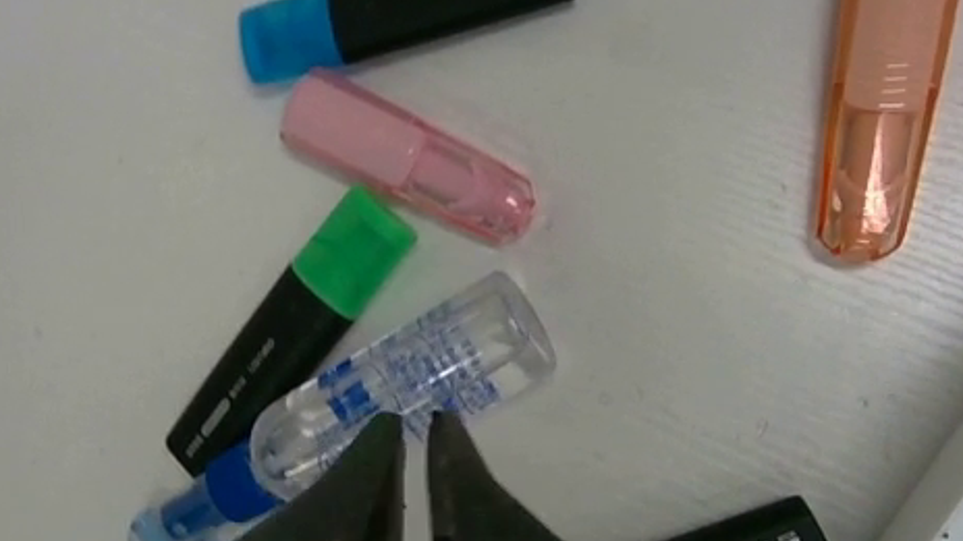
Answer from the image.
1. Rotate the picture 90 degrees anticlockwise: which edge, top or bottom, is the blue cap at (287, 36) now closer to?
bottom
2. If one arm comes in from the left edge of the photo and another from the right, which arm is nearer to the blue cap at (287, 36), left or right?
left
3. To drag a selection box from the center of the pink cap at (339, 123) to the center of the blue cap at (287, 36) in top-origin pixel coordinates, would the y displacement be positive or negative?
negative
